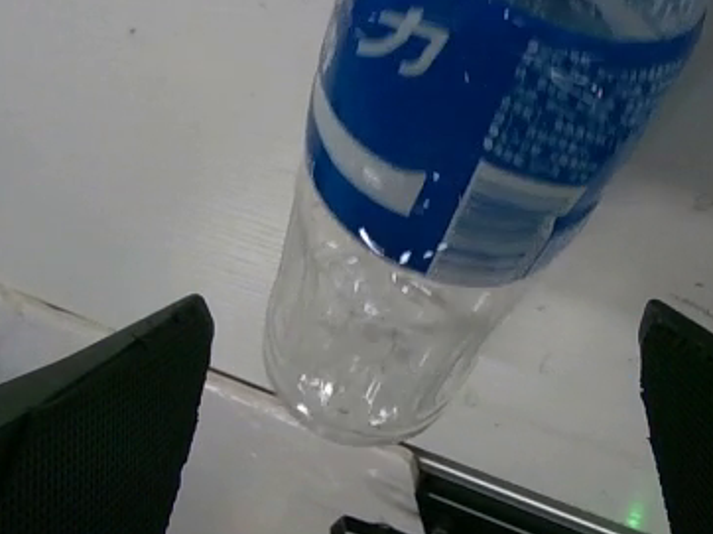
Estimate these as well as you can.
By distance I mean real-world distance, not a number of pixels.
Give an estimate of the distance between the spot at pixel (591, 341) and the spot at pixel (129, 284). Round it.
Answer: About 25 centimetres
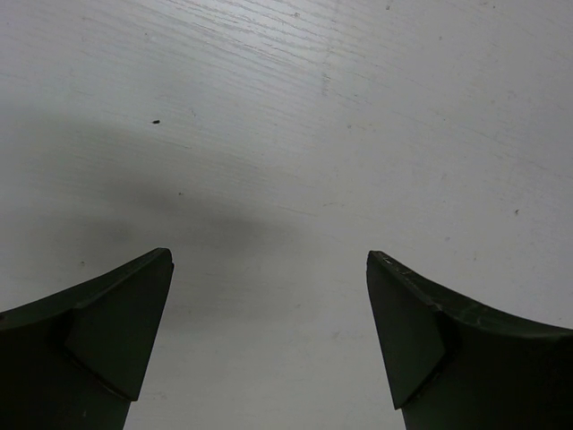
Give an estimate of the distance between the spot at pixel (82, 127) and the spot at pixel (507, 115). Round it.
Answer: About 29 centimetres
